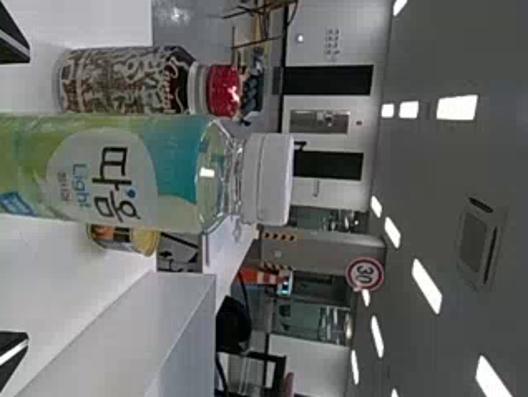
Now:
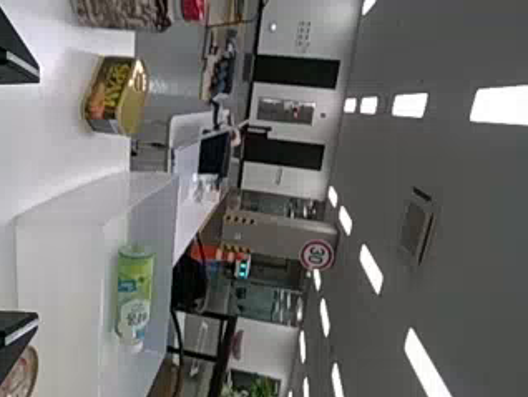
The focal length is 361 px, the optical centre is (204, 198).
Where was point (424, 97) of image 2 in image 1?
[473, 99]
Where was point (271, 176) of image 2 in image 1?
[308, 189]
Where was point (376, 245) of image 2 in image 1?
[430, 259]
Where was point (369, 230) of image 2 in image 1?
[421, 243]
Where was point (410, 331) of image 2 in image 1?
[482, 361]
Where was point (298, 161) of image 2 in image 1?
[335, 172]
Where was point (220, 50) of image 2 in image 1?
[247, 69]
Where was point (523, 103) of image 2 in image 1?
out of view
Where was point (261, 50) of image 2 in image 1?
[289, 63]
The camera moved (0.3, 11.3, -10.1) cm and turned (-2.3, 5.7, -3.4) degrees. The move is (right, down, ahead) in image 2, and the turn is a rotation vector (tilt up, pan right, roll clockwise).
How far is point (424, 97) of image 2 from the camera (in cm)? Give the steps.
In image 1: (473, 99)
Lens distortion: small
With the camera's turn undone = (473, 99) rotated by (2.3, -5.7, 3.4) degrees = (429, 105)
Shift in y = 105 − 97 = 8 px, too small to triangulate
Depth ≈ 429.0 cm
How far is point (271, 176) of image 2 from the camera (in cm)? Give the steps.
In image 1: (308, 189)
Lens distortion: small
With the camera's turn undone = (308, 189) rotated by (2.3, -5.7, 3.4) degrees = (271, 180)
Shift in y = 180 − 176 = 4 px, too small to triangulate
Depth ≈ 978.5 cm
